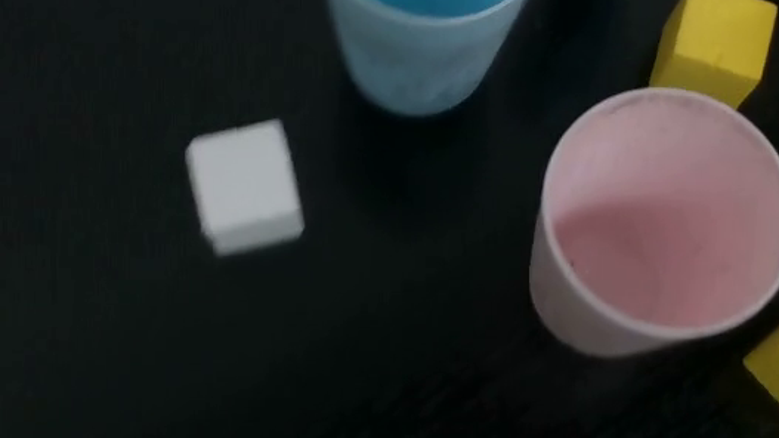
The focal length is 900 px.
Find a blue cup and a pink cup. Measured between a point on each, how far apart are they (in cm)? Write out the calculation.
Blue cup: pixel (424, 21), depth: about 29.3 cm
Pink cup: pixel (664, 224), depth: about 36.8 cm
Gap in the image plane: about 11.0 cm
Depth gap = 36.8 - 29.3 = 7.5 cm
Distance = sqrt(gap in the image plane^2 + depth gap^2) = sqrt(11.0^2 + 7.5^2) = 13.3 cm
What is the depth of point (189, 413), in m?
0.34
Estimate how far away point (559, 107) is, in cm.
40.3
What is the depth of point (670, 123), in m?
0.32
